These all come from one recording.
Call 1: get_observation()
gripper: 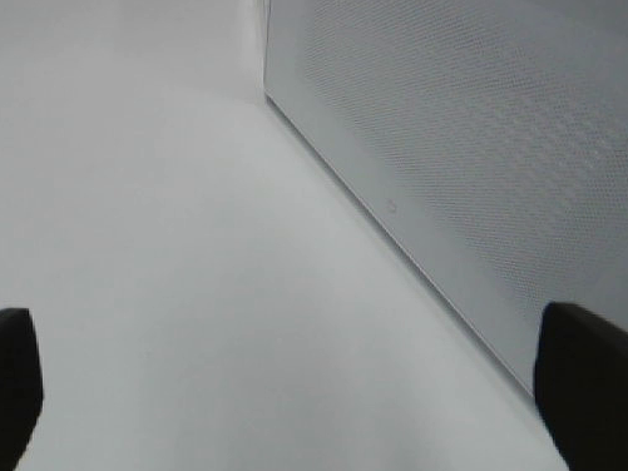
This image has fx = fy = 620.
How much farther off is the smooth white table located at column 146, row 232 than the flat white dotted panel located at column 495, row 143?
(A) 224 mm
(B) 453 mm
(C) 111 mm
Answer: C
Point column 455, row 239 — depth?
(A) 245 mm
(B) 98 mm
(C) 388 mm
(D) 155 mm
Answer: C
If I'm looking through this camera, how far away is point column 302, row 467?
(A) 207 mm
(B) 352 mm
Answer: B
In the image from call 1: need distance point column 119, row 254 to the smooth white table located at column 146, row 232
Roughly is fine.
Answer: 25 mm
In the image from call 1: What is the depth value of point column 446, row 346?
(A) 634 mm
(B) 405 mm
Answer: B
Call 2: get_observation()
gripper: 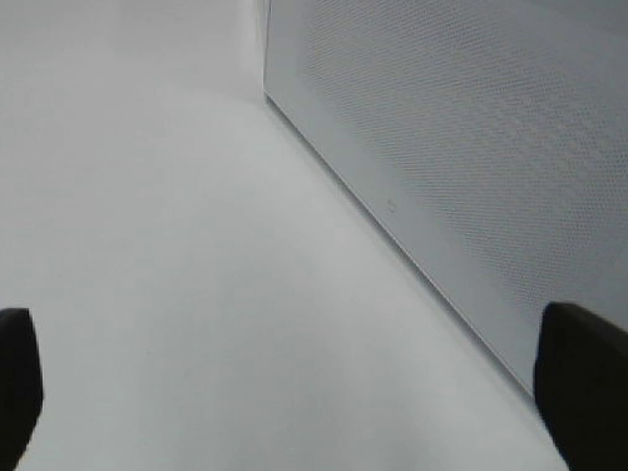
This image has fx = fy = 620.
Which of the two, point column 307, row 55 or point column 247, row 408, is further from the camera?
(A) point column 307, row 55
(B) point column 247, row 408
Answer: A
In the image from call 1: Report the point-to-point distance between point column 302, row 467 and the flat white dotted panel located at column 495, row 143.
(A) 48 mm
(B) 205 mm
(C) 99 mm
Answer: B
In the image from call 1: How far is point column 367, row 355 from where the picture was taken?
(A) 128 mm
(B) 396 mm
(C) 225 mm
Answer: B
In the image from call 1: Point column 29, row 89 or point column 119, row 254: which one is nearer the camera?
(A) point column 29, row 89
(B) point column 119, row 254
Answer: B
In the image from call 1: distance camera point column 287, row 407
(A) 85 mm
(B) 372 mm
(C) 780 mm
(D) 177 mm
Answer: B
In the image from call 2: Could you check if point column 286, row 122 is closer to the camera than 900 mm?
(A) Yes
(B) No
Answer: A
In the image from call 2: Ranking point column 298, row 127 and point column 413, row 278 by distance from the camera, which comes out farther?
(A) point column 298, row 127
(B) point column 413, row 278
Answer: A
